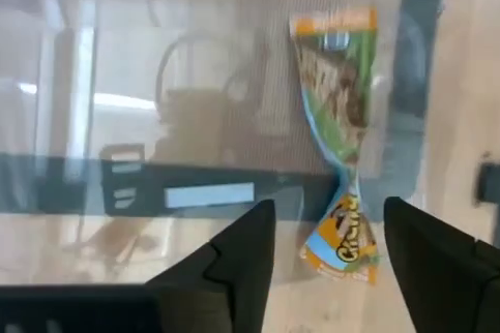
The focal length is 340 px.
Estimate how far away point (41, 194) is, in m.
0.14
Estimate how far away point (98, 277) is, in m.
0.15
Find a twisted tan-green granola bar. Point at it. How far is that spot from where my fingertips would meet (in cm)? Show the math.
Where the fingertips would meet: at (327, 209), depth ≈ 11.0 cm
Twisted tan-green granola bar: at (335, 96), depth ≈ 17.7 cm
Ahead = object depth − fingertip depth = 17.7 − 11.0 = 6.7 cm
Right of the fingertips ≈ 1.1 cm
Down from the fingertips ≈ -4.7 cm
Straight-line distance = √(ahead² + right² + down²) = √(6.7² + 1.1² + (-4.7)²) = 8.3 cm
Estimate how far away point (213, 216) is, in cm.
16.7
